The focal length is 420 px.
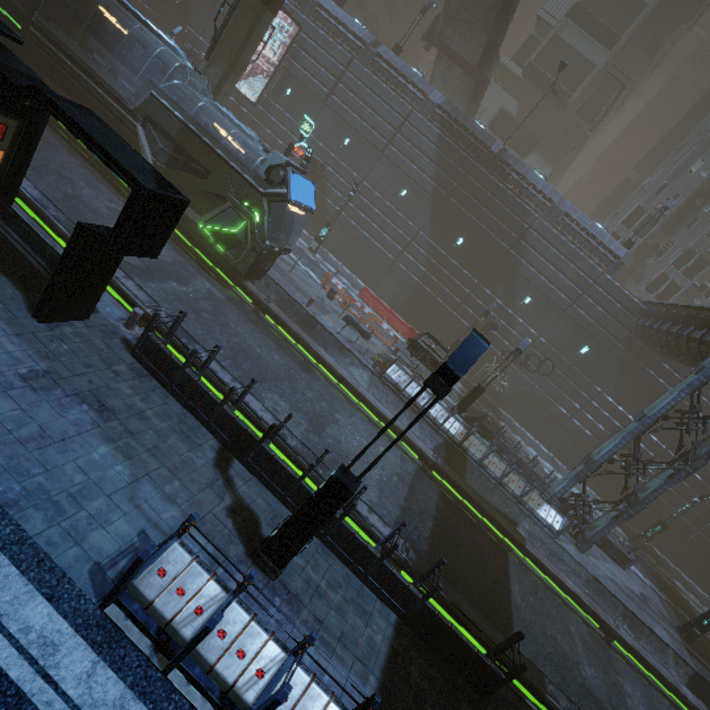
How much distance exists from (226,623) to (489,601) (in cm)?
1070

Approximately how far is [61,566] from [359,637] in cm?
522

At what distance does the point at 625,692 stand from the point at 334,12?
43.3m

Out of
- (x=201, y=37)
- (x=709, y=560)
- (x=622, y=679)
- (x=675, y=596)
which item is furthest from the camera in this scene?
(x=201, y=37)

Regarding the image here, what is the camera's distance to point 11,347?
7970 millimetres

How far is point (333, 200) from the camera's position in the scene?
33956 millimetres

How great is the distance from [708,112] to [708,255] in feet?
73.5

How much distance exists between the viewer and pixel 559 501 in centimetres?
2018

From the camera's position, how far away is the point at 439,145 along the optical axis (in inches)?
1218

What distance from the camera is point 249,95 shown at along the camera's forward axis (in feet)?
115

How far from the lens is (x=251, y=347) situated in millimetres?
16279

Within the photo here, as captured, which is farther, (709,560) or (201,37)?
(201,37)

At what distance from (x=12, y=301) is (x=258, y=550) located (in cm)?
708

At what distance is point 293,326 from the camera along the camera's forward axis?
61.1 feet

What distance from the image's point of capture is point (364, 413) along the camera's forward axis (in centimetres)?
1796

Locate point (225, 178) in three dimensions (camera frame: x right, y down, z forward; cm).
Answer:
(-517, -705, 1736)

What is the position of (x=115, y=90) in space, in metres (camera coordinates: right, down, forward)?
(-10.31, -11.37, 18.95)

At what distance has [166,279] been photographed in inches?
634

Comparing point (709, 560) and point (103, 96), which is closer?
point (103, 96)

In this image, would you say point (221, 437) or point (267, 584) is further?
point (221, 437)

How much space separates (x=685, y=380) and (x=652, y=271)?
96.7 ft

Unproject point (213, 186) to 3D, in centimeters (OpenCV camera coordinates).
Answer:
(-570, -680, 1754)

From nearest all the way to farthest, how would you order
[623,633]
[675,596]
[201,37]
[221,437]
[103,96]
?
[221,437] → [623,633] → [103,96] → [675,596] → [201,37]
